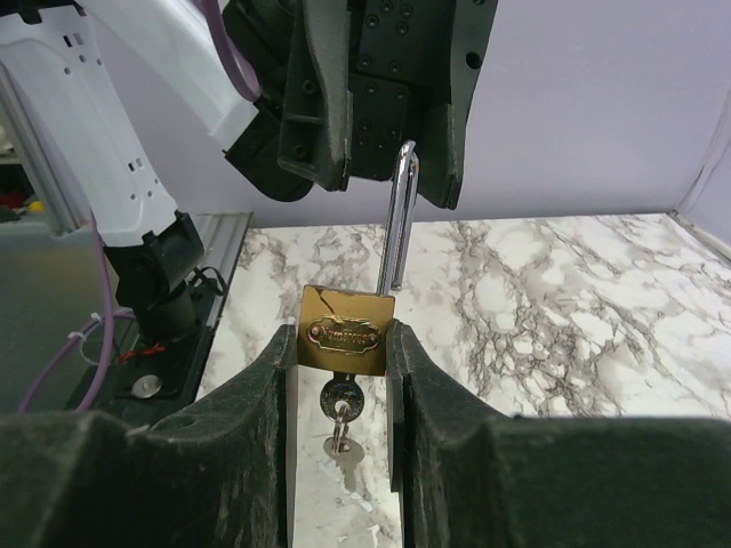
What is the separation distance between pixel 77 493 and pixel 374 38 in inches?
8.66

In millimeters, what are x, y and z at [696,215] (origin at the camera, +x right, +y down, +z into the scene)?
(551, -102, 746)

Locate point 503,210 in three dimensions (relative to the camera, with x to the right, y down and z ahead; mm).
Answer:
(233, -113, 774)

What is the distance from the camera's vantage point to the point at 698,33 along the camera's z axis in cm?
62.1

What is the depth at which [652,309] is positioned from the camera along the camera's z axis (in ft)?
1.834

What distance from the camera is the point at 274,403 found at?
83 mm

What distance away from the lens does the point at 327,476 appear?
0.079 meters

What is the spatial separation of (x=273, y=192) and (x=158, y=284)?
0.190 m

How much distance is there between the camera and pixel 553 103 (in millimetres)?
668

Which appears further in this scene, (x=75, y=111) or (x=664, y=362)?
(x=664, y=362)

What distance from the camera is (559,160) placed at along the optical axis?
2.375 ft

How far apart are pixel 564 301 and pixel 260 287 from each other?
0.398m

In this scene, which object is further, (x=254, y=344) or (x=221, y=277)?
(x=221, y=277)

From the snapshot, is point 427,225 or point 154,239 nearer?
point 154,239

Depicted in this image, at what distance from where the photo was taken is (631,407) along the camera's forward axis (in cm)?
44.2

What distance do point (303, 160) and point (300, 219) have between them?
1.884 ft

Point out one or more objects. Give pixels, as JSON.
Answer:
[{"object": "key", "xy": [344, 396]}]

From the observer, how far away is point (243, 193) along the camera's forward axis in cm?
74.6
